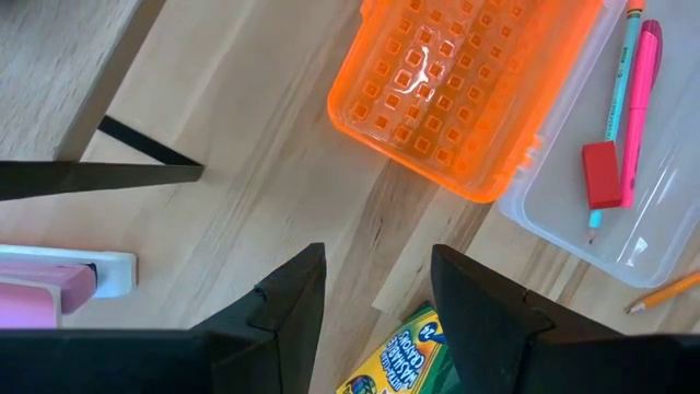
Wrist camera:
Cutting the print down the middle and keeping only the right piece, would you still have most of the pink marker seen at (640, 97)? yes
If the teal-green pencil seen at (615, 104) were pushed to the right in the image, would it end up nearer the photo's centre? no
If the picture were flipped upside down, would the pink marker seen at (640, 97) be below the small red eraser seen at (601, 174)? yes
